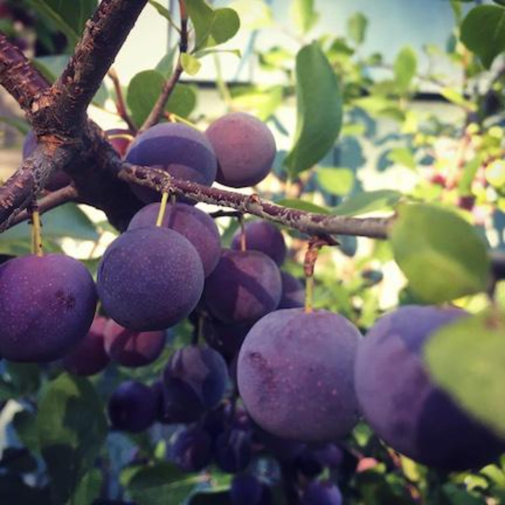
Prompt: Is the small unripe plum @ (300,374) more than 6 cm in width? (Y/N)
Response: N

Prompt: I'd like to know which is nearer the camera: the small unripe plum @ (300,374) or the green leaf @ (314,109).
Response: the small unripe plum

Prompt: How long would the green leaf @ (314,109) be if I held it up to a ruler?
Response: approximately 5.1 cm

